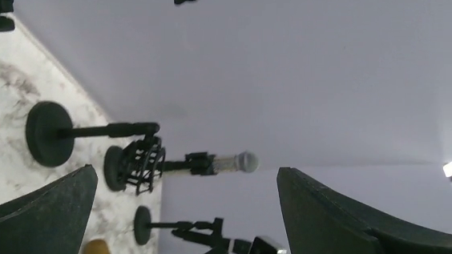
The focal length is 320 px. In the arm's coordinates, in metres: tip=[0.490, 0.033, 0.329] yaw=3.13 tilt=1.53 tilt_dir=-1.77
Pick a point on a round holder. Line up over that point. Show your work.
Round holder: at (47, 118)
Going straight down, the gripper lands: left of the picture
Error right in the picture ≈ 0.234 m
Error up in the picture ≈ 0.205 m
Picture right, in the arm's axes = (cos(yaw), sin(yaw)) = (cos(3.13), sin(3.13)) = (-1.000, 0.012)
Picture up, in the arm's axes = (-sin(yaw), cos(yaw)) = (-0.012, -1.000)
Move = error right * picture right + error up * picture up = 0.234 * (-1.000, 0.012) + 0.205 * (-0.012, -1.000) = (-0.236, -0.202) m
Goal = tip + move = (0.490, 0.033) + (-0.236, -0.202) = (0.254, -0.169) m
Distance to move = sqrt((-0.236)^2 + (-0.202)^2) = 0.311 m
Lined up to begin with (within 0.02 m)? 0.311 >= 0.02, so no
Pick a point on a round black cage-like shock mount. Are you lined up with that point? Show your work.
Round black cage-like shock mount: at (134, 165)
Going straight down, the gripper lands: left of the picture
Error right in the picture ≈ 0.262 m
Error up in the picture ≈ 0.126 m
Picture right, in the arm's axes = (cos(yaw), sin(yaw)) = (cos(3.13), sin(3.13)) = (-1.000, 0.012)
Picture up, in the arm's axes = (-sin(yaw), cos(yaw)) = (-0.012, -1.000)
Move = error right * picture right + error up * picture up = 0.262 * (-1.000, 0.012) + 0.126 * (-0.012, -1.000) = (-0.264, -0.123) m
Goal = tip + move = (0.490, 0.033) + (-0.264, -0.123) = (0.226, -0.090) m
Distance to move = sqrt((-0.264)^2 + (-0.123)^2) = 0.291 m
Lined up (within 0.02 m)? 0.291 >= 0.02, so no
